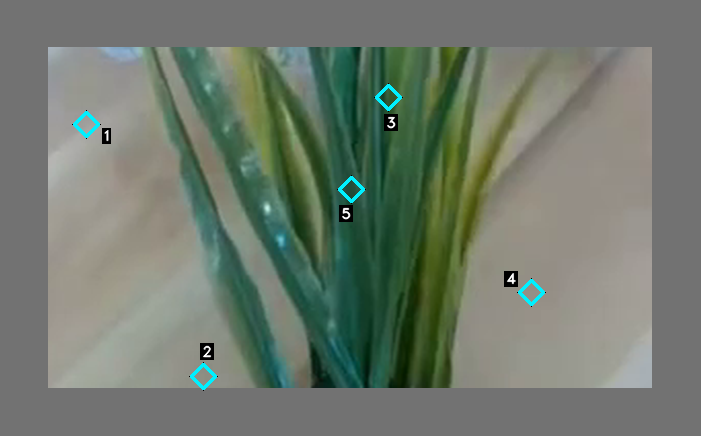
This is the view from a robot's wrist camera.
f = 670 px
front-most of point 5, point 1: point 5
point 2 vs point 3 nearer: point 3
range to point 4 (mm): 159
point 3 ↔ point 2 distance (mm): 73
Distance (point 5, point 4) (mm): 66
